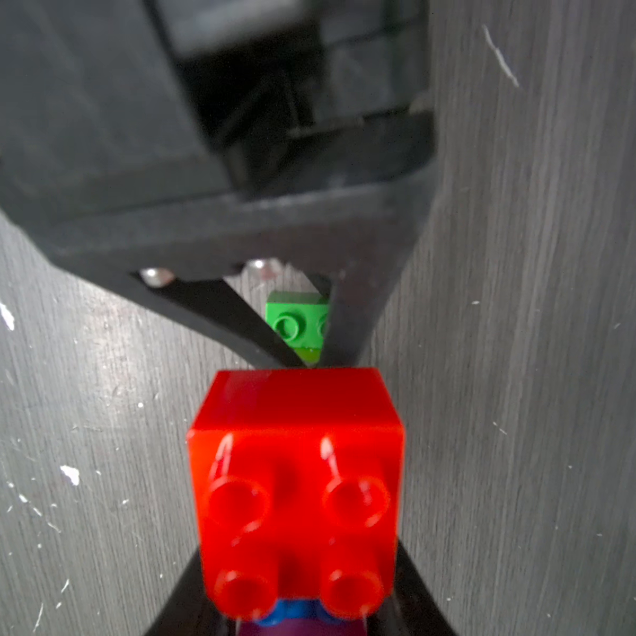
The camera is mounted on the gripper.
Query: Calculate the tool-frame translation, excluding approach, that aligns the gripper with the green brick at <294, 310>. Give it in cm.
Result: Left by 0.8 cm and up by 3.1 cm.
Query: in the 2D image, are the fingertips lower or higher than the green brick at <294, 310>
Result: Lower.
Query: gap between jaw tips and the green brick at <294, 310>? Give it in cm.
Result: 6.7 cm.
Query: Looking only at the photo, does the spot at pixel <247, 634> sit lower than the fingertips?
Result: Yes.
